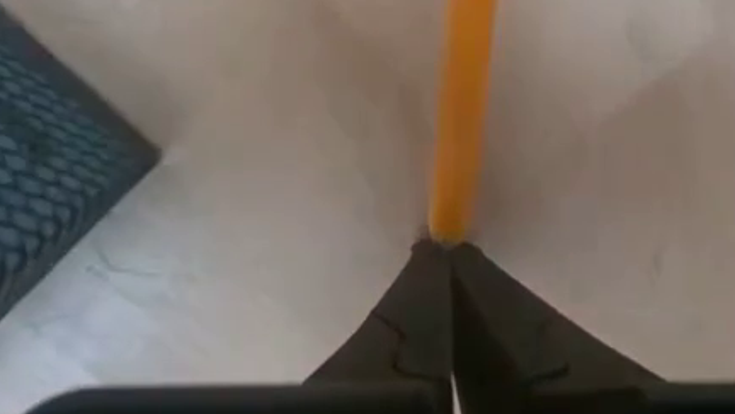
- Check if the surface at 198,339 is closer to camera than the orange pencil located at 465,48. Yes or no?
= No.
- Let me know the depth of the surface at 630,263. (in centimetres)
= 9.6
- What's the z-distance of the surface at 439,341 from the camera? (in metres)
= 0.065
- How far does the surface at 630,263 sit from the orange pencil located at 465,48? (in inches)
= 1.9
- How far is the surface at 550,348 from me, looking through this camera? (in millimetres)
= 63
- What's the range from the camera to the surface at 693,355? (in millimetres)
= 103
